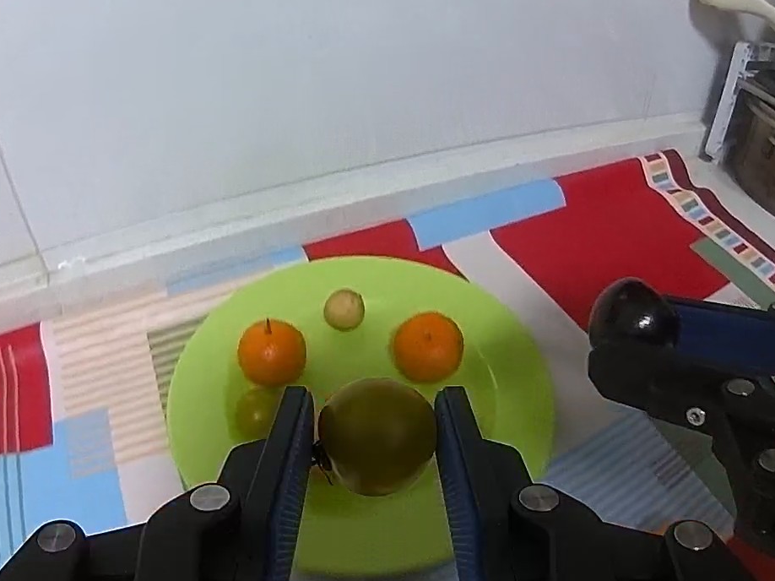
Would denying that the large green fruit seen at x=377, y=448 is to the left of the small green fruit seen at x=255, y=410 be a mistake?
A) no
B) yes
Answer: A
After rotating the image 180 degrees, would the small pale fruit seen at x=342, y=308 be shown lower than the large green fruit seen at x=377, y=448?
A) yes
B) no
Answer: A
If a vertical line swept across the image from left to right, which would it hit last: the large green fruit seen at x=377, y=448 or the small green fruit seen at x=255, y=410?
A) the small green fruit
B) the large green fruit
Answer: B
